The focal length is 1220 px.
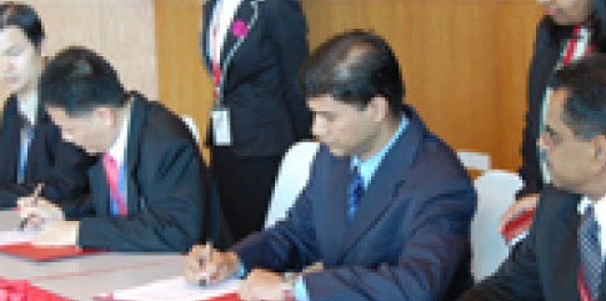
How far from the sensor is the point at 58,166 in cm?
373

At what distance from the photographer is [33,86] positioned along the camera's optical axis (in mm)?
3808

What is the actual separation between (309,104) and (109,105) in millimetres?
718

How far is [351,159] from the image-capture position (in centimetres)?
275

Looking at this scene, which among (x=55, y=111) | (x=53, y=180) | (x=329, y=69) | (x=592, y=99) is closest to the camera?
(x=592, y=99)

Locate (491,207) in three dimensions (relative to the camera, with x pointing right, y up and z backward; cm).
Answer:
(47, -14, -301)

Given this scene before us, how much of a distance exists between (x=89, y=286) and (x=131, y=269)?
203 mm

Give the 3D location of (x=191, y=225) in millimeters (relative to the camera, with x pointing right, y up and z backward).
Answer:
(-283, -191, -3113)

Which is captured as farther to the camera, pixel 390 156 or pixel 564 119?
pixel 390 156

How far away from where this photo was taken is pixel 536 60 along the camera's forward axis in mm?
2972

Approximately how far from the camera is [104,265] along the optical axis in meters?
2.91

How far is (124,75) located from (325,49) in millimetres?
4134

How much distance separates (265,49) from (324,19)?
2.94 m

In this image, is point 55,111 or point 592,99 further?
point 55,111

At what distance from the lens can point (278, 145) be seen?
12.9 ft

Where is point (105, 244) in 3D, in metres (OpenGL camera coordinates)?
(-0.49, -0.23, -3.04)

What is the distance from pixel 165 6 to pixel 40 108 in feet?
9.40

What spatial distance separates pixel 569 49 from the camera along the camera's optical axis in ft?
9.40

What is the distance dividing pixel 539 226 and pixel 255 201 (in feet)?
5.80

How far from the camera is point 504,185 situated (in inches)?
118

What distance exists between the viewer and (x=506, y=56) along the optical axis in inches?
231

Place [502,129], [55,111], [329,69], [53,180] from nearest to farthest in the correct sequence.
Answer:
[329,69] → [55,111] → [53,180] → [502,129]

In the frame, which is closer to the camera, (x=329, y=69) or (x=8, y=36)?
(x=329, y=69)
